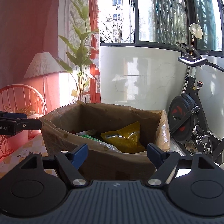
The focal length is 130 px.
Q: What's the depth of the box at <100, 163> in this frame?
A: 22.7 cm.
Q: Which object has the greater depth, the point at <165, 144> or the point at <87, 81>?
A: The point at <87, 81>.
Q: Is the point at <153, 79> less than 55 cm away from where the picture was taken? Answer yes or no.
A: No.
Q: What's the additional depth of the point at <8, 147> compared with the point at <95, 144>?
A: 26.7 cm.
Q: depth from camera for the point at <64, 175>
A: 6.4 cm.
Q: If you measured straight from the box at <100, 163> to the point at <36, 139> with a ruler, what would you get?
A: 52.3 cm.
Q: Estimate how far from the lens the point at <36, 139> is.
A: 58.6 cm.
